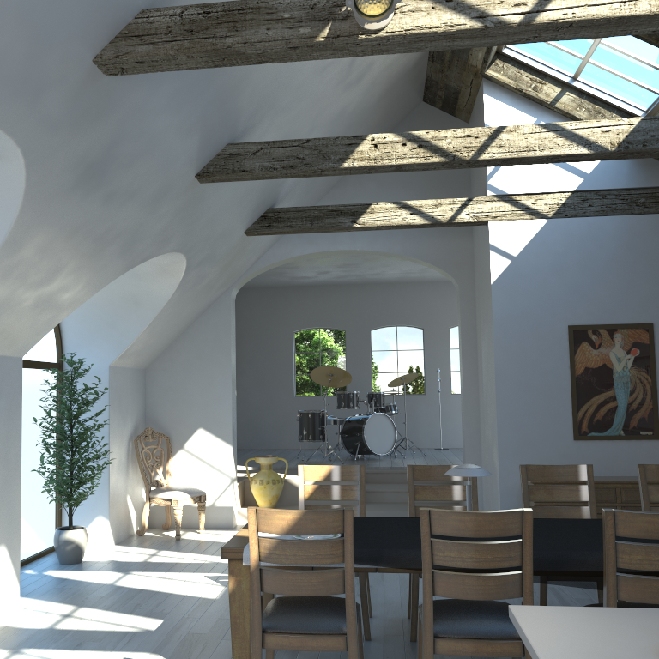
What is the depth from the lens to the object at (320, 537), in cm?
399.0
